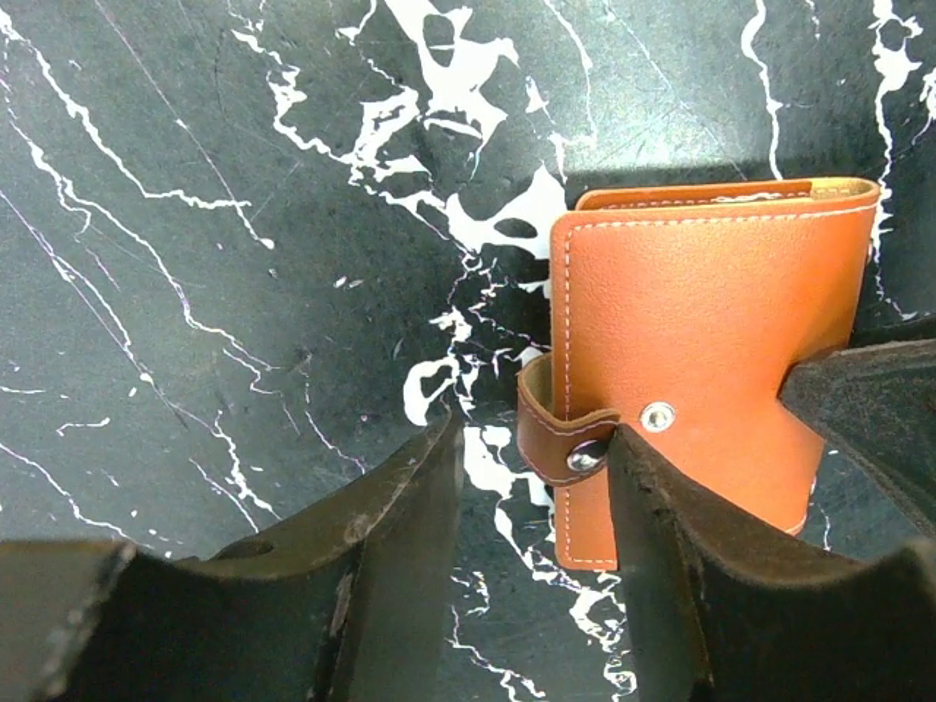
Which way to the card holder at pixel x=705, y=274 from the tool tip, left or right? right
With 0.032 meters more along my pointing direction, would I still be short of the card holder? no
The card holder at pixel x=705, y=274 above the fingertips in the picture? yes
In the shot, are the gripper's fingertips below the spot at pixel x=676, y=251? yes
